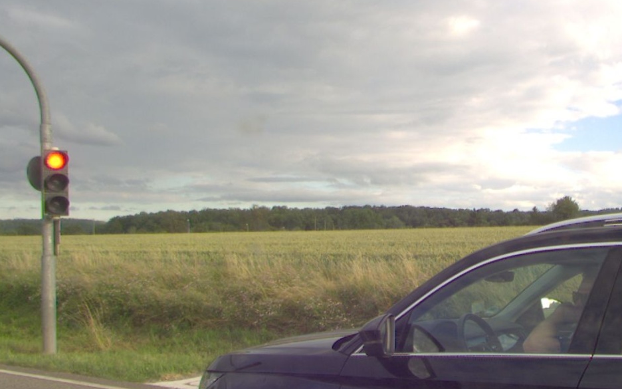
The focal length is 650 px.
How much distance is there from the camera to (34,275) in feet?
63.1

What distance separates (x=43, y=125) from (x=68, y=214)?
1.54 metres

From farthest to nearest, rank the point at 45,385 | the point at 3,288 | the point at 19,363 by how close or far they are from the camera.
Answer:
the point at 3,288 > the point at 19,363 > the point at 45,385

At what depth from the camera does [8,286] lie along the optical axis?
20.2 meters

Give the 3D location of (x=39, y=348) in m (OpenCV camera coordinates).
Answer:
(-4.99, 2.82, 12.88)

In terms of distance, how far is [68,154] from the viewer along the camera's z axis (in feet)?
40.2

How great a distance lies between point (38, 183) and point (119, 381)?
5.04 m

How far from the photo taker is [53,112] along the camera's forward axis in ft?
41.5

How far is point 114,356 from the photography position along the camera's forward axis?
1056 centimetres

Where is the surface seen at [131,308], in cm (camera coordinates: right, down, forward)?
(-408, 257, 1571)

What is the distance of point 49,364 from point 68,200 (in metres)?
3.14

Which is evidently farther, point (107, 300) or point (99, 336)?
point (107, 300)

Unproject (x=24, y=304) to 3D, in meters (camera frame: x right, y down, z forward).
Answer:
(-7.71, 2.98, 19.03)

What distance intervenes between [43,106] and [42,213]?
5.91 ft

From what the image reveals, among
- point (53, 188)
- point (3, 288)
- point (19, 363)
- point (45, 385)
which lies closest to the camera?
point (45, 385)

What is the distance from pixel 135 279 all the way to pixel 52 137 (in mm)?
4858

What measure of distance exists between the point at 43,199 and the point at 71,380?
4.36 meters

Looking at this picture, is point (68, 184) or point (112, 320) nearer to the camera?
point (68, 184)

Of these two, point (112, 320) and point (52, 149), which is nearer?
point (52, 149)

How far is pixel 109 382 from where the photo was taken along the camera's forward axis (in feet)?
28.5

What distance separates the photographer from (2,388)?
27.7ft

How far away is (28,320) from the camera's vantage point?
17573 millimetres

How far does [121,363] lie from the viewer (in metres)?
9.60
